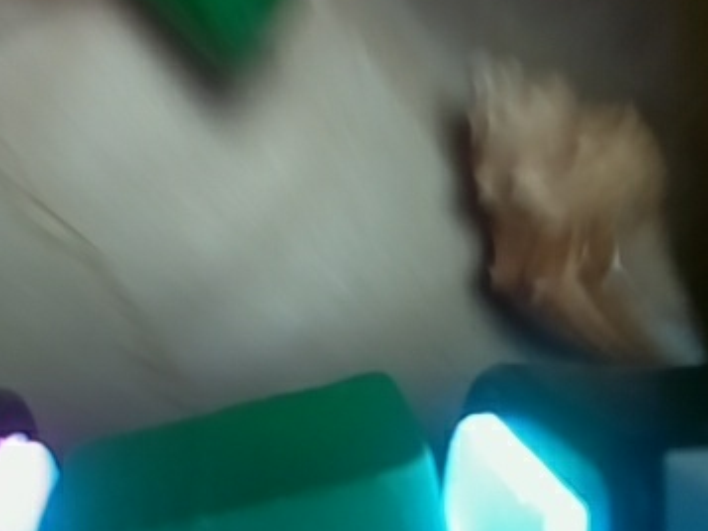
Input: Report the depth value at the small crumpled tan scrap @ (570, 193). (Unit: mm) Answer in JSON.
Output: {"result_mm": 123}
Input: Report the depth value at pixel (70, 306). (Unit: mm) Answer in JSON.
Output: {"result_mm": 112}
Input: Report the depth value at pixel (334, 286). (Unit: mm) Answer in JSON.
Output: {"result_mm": 125}
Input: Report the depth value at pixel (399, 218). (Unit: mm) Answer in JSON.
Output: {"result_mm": 127}
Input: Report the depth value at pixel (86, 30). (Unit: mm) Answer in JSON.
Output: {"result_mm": 108}
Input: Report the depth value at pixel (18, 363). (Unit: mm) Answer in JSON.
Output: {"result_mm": 111}
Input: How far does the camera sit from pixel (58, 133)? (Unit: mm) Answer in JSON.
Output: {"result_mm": 109}
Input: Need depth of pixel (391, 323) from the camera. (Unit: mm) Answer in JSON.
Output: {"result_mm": 128}
